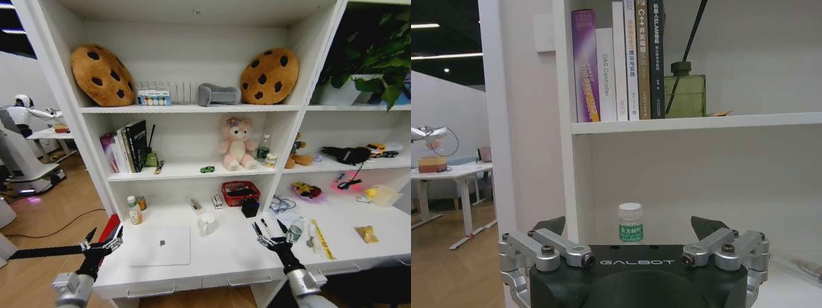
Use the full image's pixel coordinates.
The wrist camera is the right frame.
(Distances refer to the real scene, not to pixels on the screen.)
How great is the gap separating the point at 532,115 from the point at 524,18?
0.789 feet

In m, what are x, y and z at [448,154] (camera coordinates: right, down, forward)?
(-2.435, 0.005, 3.861)

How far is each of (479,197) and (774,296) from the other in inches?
174.42

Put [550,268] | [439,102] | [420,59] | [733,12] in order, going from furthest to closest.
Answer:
[420,59], [439,102], [733,12], [550,268]

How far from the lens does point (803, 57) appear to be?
2.138 ft

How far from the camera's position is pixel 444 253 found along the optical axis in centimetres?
242.7

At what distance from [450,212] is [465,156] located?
1045 millimetres

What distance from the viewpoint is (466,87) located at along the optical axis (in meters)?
4.492

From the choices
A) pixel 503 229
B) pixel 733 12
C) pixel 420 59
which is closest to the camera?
pixel 733 12

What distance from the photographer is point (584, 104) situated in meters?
0.498

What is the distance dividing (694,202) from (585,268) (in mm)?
609

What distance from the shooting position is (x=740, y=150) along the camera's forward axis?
673 mm

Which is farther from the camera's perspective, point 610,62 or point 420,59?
point 420,59

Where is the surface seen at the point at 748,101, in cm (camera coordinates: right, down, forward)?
(32.4, -13.0, 66.5)

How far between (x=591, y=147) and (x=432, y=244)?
9.157 feet

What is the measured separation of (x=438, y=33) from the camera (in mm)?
5551

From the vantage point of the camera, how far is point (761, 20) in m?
0.647

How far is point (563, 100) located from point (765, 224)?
59.5cm

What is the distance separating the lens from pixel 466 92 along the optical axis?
177.57 inches

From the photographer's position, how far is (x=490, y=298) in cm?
174.8

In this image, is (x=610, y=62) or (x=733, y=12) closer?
(x=610, y=62)

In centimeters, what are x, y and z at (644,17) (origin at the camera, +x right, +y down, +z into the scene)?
(4.8, -23.9, 47.6)

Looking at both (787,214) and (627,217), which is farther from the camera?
(787,214)
